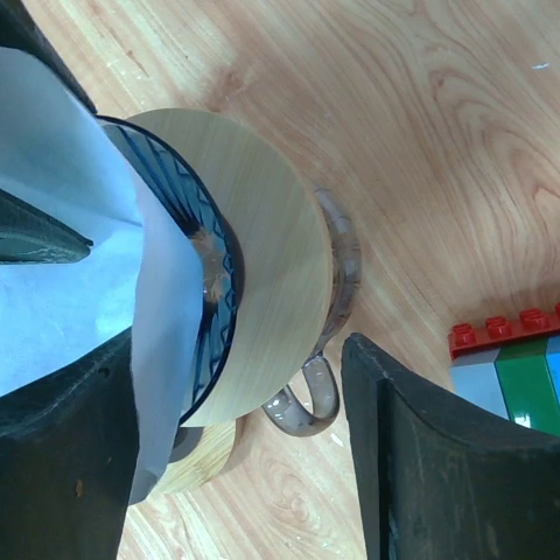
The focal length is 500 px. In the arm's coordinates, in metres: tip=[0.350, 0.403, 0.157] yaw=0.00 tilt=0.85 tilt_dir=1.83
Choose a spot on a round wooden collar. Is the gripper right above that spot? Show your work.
Round wooden collar: pixel (261, 195)
Going straight down, the gripper lands at: (245, 337)
Offset right in the picture ≈ -0.004 m
Offset up in the picture ≈ 0.044 m
Picture right, in the arm's axes = (cos(yaw), sin(yaw)) = (cos(0.00), sin(0.00)) = (1.000, 0.000)
Picture up, in the arm's axes = (-sin(yaw), cos(yaw)) = (0.000, 1.000)
Move = offset right × picture right + offset up × picture up = -0.004 × (1.000, 0.000) + 0.044 × (0.000, 1.000) = (-0.004, 0.044) m
Goal = tip + move = (0.350, 0.403) + (-0.004, 0.044) = (0.346, 0.447) m
Distance to move = √((-0.004)² + 0.044²) = 0.044 m
Lined up (within 0.02 m)? 0.044 ≥ 0.02, so no
